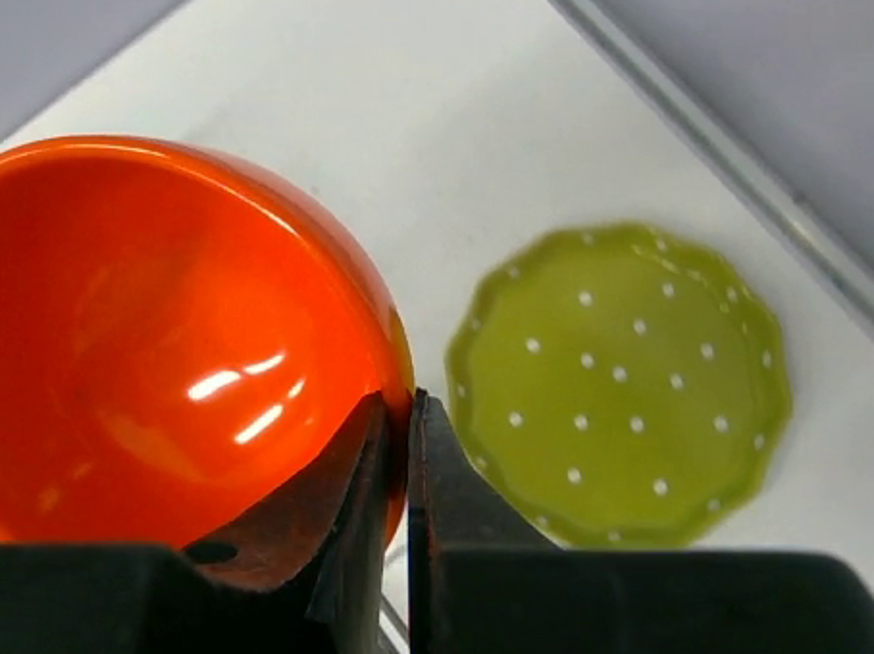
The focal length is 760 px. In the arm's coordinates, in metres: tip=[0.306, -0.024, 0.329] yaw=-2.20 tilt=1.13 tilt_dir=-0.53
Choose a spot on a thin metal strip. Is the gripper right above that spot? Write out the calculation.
Thin metal strip: at (720, 152)
Where the gripper would land: (399, 414)
Error right in the picture ~ 0.127 m
Error up in the picture ~ 0.208 m
Picture right, in the arm's axes = (cos(yaw), sin(yaw)) = (cos(-2.20), sin(-2.20)) = (-0.589, -0.808)
Picture up, in the arm's axes = (-sin(yaw), cos(yaw)) = (0.808, -0.589)
Move = error right * picture right + error up * picture up = 0.127 * (-0.589, -0.808) + 0.208 * (0.808, -0.589) = (0.093, -0.225) m
New position = tip + move = (0.306, -0.024) + (0.093, -0.225) = (0.399, -0.249) m
Distance to move = sqrt(0.093**2 + (-0.225)**2) = 0.243 m
Lined up (within 0.02 m)? 0.243 >= 0.02, so no
